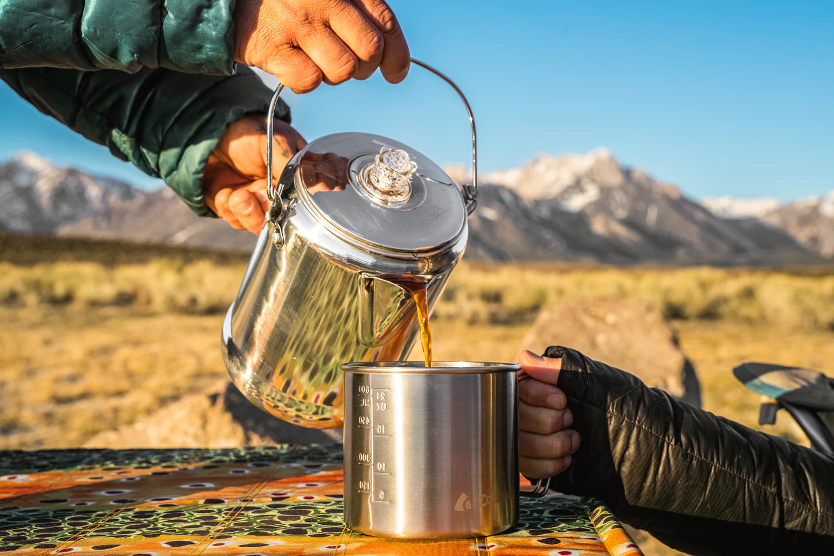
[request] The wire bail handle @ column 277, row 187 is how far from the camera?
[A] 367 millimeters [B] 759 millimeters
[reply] B
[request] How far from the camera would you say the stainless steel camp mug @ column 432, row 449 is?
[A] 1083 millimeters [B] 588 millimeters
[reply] B
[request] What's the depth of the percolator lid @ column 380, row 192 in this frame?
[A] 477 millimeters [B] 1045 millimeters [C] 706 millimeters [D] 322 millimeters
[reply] C
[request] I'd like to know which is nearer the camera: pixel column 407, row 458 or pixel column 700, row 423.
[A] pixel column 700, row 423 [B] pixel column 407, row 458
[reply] B
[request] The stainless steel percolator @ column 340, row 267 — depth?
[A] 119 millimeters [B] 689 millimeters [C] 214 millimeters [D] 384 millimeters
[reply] B
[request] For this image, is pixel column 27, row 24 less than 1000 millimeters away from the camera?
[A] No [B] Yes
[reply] B
